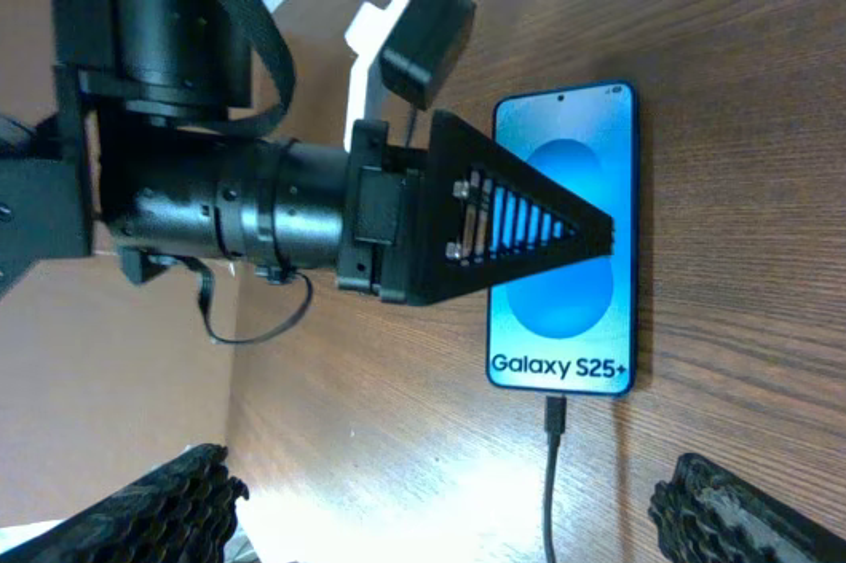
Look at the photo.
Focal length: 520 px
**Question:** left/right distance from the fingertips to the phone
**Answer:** 0.056 meters right

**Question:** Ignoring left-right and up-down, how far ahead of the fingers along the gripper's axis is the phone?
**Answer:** 0.168 meters

